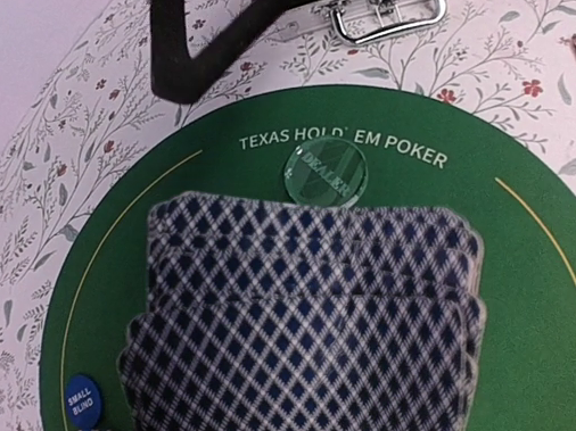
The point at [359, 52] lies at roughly 12.3 inches from the camera.
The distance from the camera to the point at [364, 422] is 2.3 inches.
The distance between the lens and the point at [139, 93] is 15.2 inches.
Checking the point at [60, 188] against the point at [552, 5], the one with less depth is the point at [552, 5].
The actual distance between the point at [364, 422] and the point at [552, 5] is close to 15.5 inches.
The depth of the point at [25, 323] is 13.1 inches.
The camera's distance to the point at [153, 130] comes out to 14.1 inches.
